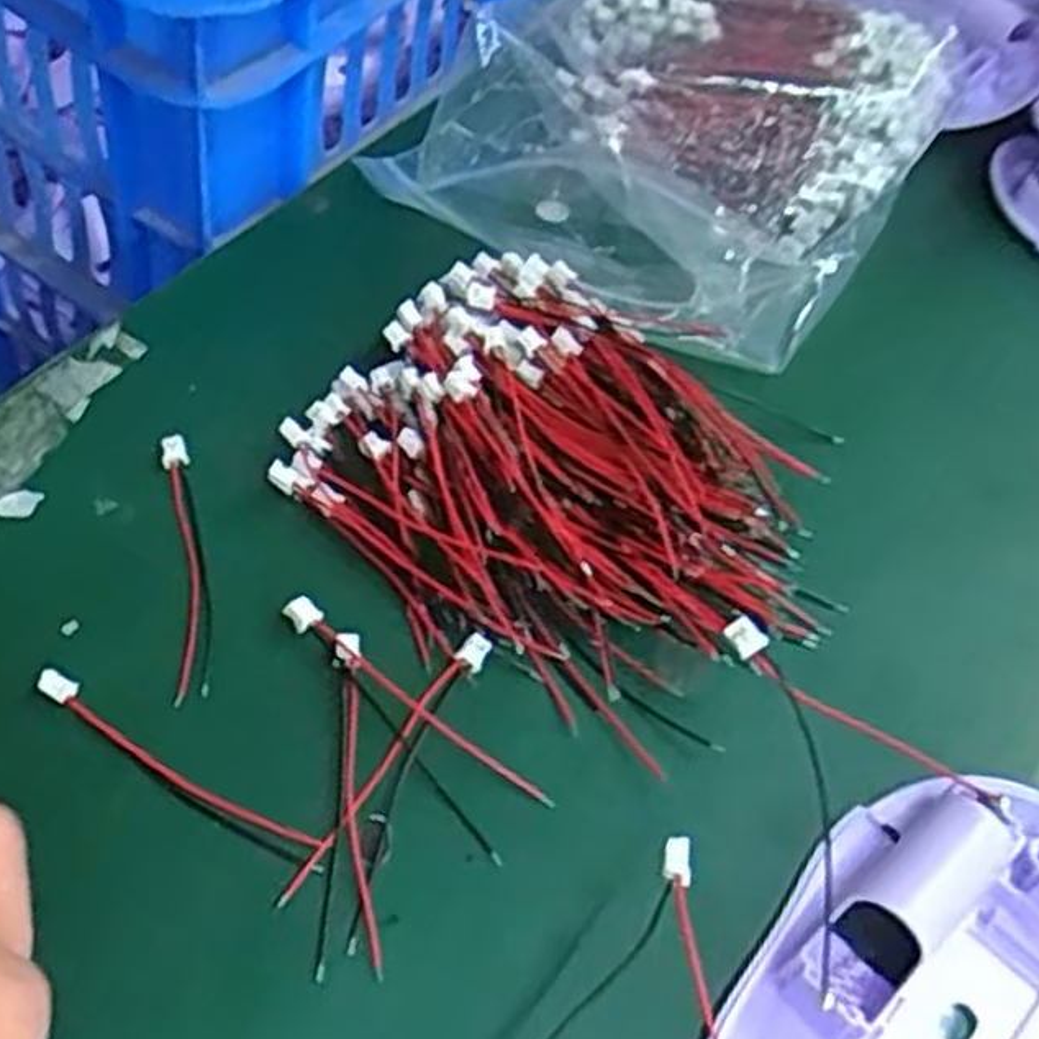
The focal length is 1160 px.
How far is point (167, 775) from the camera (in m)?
0.235
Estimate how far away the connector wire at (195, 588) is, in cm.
27.0
